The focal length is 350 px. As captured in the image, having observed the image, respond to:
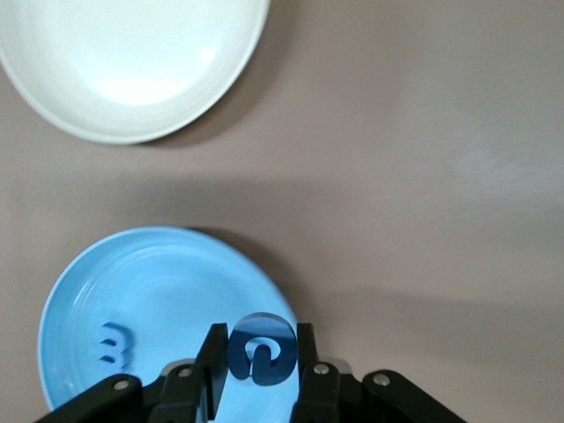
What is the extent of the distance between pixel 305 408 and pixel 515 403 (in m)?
0.218

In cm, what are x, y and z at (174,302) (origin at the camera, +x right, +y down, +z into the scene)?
(-8.0, 6.8, 25.9)

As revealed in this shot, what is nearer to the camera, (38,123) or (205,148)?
(205,148)

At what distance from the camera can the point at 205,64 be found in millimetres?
239

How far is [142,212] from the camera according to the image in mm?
261

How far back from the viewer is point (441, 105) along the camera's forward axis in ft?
0.721

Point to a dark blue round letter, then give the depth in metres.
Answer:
(261, 353), 0.142 metres

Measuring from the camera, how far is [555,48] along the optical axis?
207 millimetres

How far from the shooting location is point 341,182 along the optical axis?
0.234m

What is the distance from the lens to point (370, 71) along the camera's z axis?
0.225 m

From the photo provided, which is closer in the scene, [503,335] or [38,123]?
[503,335]

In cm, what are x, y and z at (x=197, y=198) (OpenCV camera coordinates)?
(-6.1, -0.9, 25.2)

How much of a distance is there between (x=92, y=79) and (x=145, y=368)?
223mm

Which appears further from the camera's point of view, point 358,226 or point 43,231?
point 43,231

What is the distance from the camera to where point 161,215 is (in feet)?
0.846

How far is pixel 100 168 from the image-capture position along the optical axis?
0.864 feet

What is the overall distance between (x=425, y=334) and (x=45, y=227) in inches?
11.80

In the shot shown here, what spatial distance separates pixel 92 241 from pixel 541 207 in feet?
1.042
